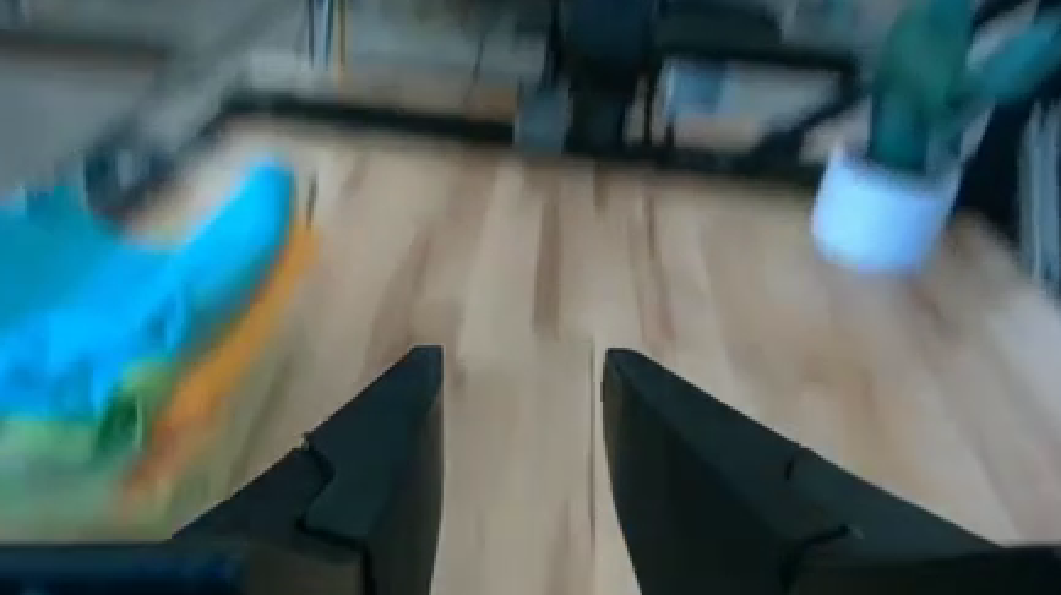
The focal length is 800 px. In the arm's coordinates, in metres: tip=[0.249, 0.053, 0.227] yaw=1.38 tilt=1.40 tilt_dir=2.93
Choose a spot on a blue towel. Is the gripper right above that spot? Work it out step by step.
Blue towel: pixel (13, 319)
Where the gripper would land: below the image
Offset right in the image ≈ -0.214 m
Offset up in the image ≈ 0.233 m
Image right, in the arm's axes = (cos(yaw), sin(yaw)) = (cos(1.38), sin(1.38)) = (0.190, 0.982)
Image up, in the arm's axes = (-sin(yaw), cos(yaw)) = (-0.982, 0.190)
Move = offset right × image right + offset up × image up = -0.214 × (0.190, 0.982) + 0.233 × (-0.982, 0.190) = (-0.269, -0.166) m
Goal = tip + move = (0.249, 0.053) + (-0.269, -0.166) = (-0.020, -0.113) m
Length of the move = √((-0.269)² + (-0.166)²) = 0.316 m
Lined up (within 0.02 m)? 0.316 ≥ 0.02, so no
